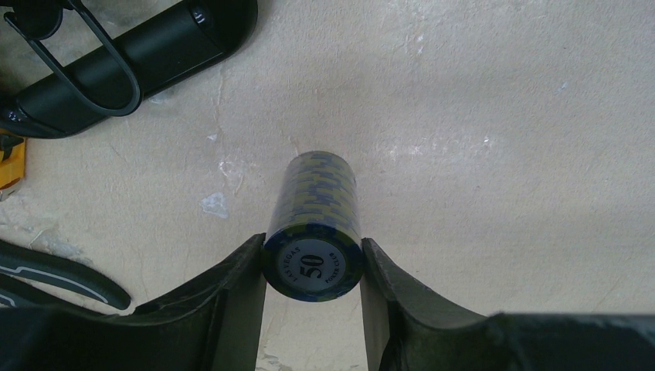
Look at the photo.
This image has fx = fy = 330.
Prompt: What's the range from the camera to the spot at pixel x=604, y=114 in centimetres?
Response: Approximately 16.4 cm.

Prompt: What's the z-distance of the spot at pixel x=161, y=43 from the camera in centimetres?
Response: Estimated at 12.9 cm.

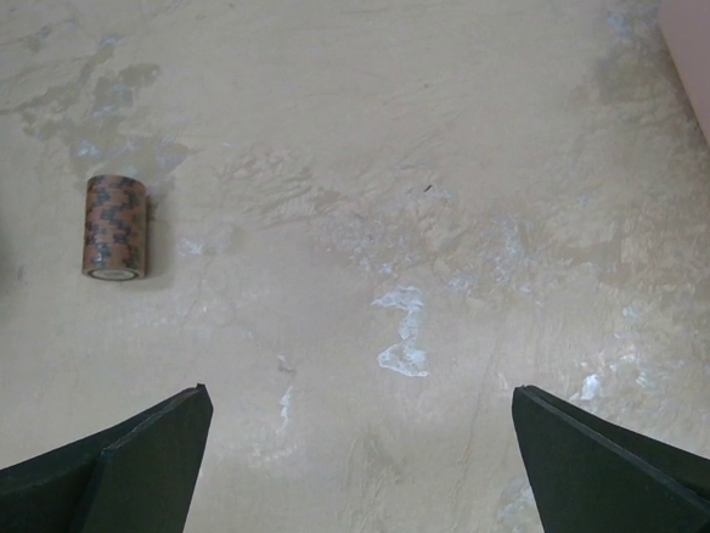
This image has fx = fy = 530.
Prompt: What's the range from the camera to the spot at pixel x=413, y=90 in centimetres?
Response: Approximately 38.5 cm.

Prompt: What's the z-distance of the spot at pixel x=155, y=314 from the camera in centimetres?
Response: Estimated at 37.7 cm.

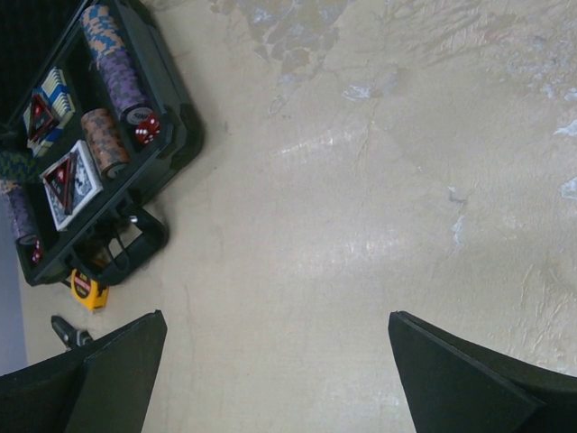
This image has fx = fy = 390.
Prompt: What's the range from the camera to the spot at pixel x=97, y=179 in centimetres?
Response: Approximately 41.5 cm.

Prompt: What's the z-distance of the spot at pixel x=569, y=50 from the camera in centimetres?
Response: Estimated at 24.6 cm.

